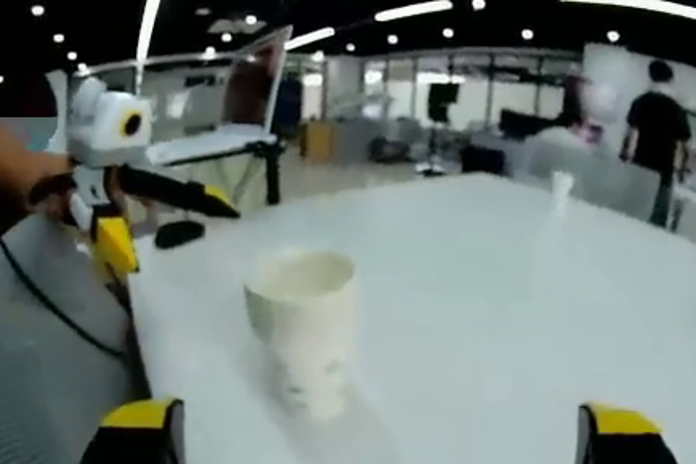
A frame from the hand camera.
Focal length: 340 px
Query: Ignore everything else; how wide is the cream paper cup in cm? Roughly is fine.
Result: 6 centimeters
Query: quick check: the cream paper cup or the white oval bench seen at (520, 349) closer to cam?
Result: the cream paper cup
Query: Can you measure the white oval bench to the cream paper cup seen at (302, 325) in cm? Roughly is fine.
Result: 23 centimeters
